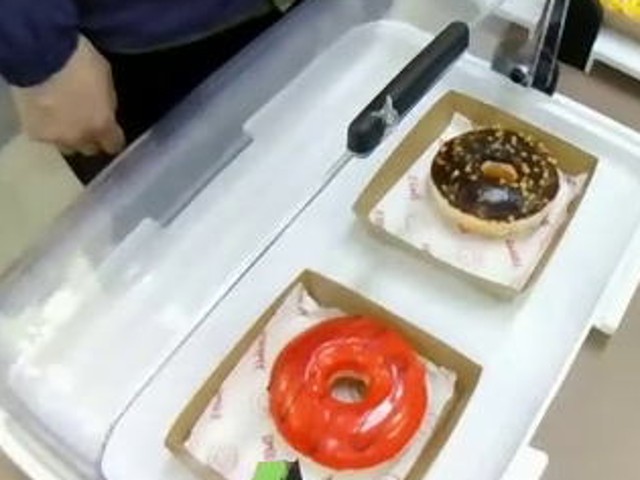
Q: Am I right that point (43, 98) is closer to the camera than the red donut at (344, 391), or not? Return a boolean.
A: false
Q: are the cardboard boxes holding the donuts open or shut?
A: open
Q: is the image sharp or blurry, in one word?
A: blurry
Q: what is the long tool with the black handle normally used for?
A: cutting or spreading food
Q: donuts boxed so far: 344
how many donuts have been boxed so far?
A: 344 donuts
